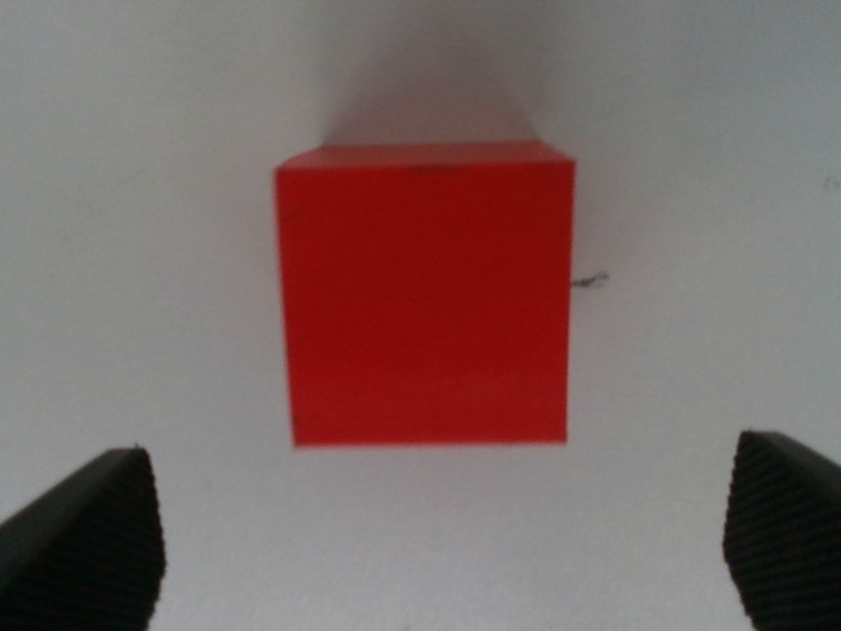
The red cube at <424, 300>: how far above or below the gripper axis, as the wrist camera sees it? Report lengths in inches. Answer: 1.1 inches up
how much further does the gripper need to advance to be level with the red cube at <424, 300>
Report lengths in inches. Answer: approx. 1.0 inches
